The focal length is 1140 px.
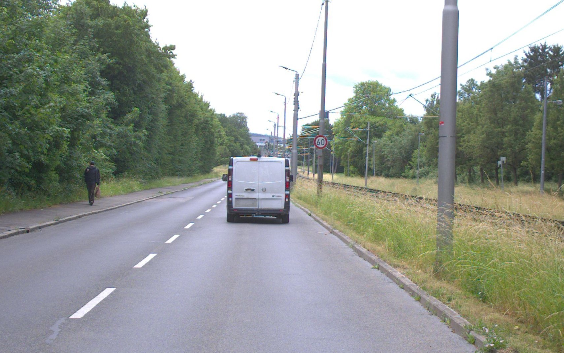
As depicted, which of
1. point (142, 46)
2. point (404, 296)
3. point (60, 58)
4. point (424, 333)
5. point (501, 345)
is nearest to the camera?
point (501, 345)

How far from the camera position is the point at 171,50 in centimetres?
7909

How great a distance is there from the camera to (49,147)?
111ft

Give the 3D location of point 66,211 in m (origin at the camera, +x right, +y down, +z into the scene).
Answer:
(-6.82, 1.08, 35.94)

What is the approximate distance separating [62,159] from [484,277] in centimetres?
2751

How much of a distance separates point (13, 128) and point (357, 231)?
42.1 ft

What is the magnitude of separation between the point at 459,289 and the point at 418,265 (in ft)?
15.1

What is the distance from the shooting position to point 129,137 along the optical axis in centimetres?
6667

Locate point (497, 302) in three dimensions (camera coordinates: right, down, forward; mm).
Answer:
(2281, 1319, 12016)

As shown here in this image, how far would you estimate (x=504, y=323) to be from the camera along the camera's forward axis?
10.5 m

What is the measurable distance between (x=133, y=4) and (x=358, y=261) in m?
58.7

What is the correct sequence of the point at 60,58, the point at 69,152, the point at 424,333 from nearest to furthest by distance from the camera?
the point at 424,333
the point at 60,58
the point at 69,152

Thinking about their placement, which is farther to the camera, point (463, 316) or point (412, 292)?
point (412, 292)

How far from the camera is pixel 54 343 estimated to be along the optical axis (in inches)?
385

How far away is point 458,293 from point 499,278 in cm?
96

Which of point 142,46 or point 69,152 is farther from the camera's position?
point 142,46

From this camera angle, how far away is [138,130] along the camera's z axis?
218 ft

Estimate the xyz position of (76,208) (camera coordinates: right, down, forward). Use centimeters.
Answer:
(-689, 106, 3807)

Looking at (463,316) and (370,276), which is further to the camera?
(370,276)

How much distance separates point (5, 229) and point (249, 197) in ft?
28.3

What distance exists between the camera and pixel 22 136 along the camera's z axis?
34.0 m

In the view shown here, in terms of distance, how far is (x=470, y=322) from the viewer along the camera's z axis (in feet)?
35.5

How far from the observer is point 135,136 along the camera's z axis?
66.2 metres
